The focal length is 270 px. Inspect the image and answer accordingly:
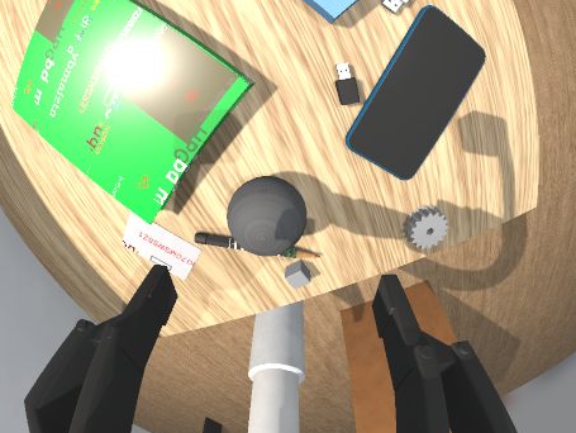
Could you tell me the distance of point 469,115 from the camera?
18.7 centimetres

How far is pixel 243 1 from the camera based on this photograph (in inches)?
6.02

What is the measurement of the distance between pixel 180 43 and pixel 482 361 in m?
2.753

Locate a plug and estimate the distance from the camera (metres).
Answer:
[346, 86], 0.174 metres

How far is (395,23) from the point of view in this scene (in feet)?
0.512

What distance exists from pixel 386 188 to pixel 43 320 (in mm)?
518

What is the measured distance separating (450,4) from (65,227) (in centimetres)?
46.1

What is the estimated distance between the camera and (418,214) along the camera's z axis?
228 mm

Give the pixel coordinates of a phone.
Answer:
[417,94]

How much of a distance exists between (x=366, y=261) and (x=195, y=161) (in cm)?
19.3

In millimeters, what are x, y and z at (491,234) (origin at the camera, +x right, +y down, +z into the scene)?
(984, 71, 1029)

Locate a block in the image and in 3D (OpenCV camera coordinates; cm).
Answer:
(298,274), at (1.0, 5.5, 25.2)

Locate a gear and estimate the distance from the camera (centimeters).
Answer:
(423, 223), 22.3 centimeters

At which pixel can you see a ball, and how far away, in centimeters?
(266, 215), 17.6 centimeters

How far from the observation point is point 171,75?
6.20 inches

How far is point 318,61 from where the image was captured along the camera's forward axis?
0.176m

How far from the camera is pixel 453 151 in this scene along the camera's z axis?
0.204m

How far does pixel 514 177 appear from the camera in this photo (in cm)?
21.0

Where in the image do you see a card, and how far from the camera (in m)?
[160, 246], 0.262 m

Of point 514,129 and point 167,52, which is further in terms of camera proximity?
point 514,129

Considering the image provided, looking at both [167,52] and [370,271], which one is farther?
[370,271]

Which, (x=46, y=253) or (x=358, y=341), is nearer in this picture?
(x=46, y=253)

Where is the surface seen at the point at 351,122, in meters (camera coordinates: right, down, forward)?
(0.049, -0.075, 0.199)
